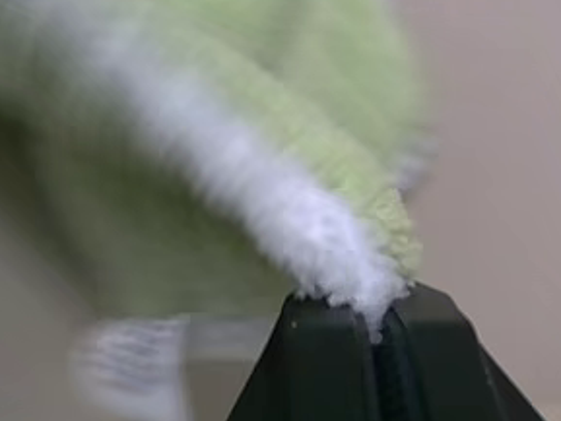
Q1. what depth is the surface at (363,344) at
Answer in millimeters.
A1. I'd estimate 76 mm.

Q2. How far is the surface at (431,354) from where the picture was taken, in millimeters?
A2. Somewhere near 73 mm.

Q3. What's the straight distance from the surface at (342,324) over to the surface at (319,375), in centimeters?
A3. It's about 0.8 cm.

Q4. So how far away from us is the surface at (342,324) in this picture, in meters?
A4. 0.077 m.

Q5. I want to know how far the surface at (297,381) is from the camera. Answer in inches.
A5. Roughly 2.7 in from the viewpoint.

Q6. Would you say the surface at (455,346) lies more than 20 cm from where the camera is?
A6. no

